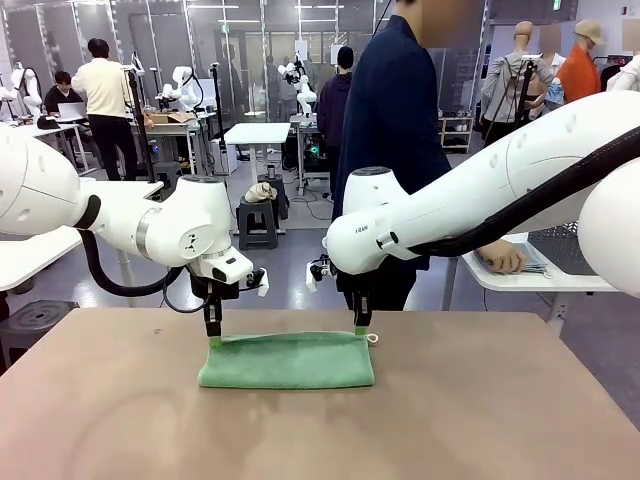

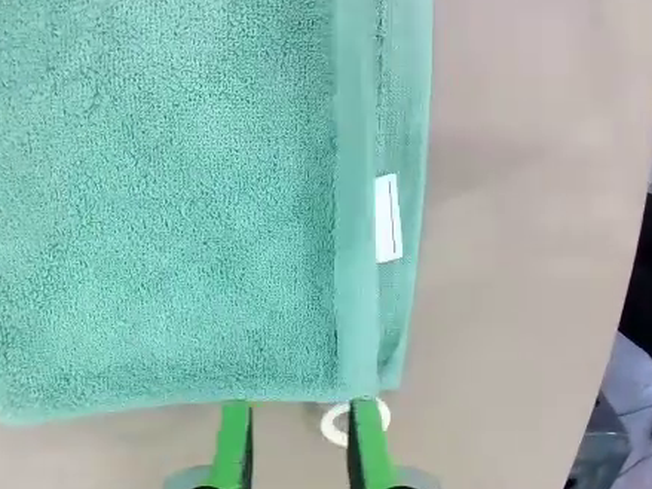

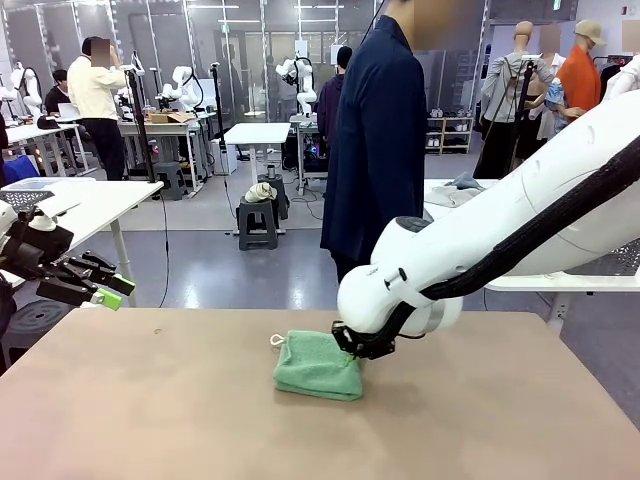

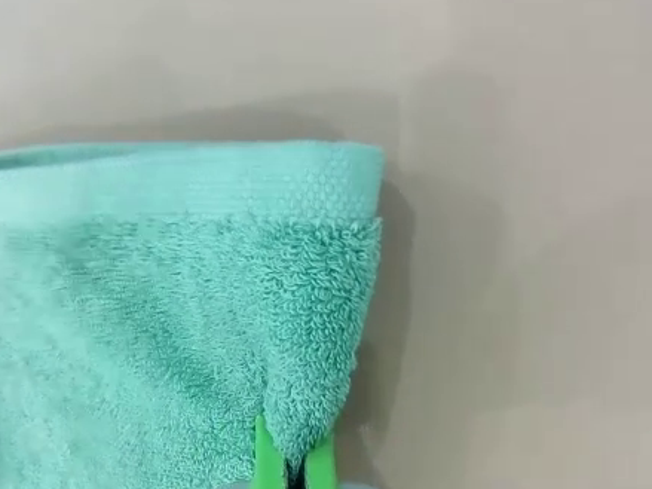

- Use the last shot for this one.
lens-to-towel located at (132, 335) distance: 147 millimetres
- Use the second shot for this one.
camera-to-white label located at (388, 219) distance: 196 millimetres
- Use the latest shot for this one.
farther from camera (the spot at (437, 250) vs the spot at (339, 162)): the spot at (437, 250)
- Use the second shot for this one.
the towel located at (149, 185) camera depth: 177 millimetres
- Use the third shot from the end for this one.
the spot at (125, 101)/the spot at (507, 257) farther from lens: the spot at (507, 257)
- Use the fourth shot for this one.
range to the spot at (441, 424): 158 millimetres
